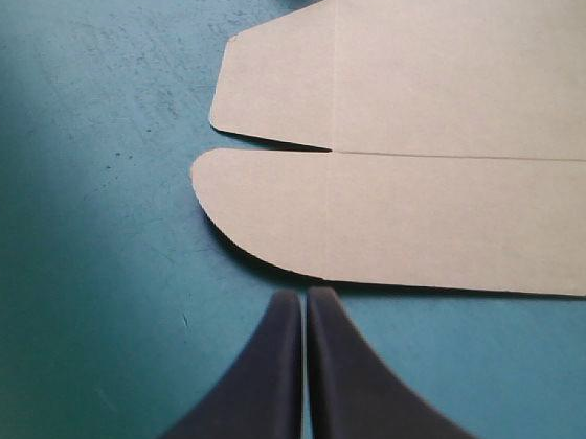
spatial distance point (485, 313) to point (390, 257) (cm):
6.0
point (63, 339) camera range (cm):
29.9
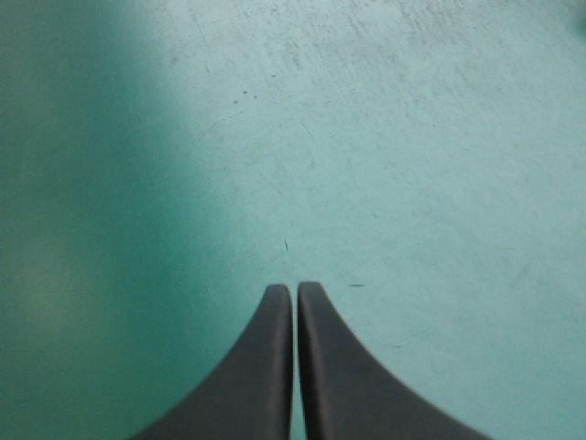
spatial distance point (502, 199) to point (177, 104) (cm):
25.5
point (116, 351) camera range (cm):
26.3
